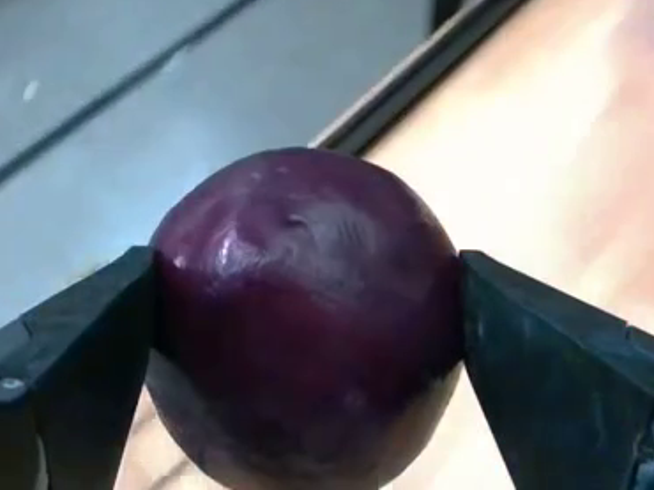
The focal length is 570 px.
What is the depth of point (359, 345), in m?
0.087
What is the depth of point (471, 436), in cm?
26.6
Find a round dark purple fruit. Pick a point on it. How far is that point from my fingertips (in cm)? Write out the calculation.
Where the fingertips would meet: pixel (309, 278), depth: about 11.0 cm
Round dark purple fruit: pixel (304, 303), depth: about 8.7 cm
Forward = object depth - fingertip depth = 8.7 - 11.0 = -2.3 cm
Right of the fingertips: about -0.3 cm
Down from the fingertips: about 0.0 cm
Total distance = sqrt(forward^2 + right^2 + down^2) = sqrt((-2.3)^2 + (-0.3)^2 + 0.0^2) = 2.3 cm
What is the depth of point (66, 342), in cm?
7.0
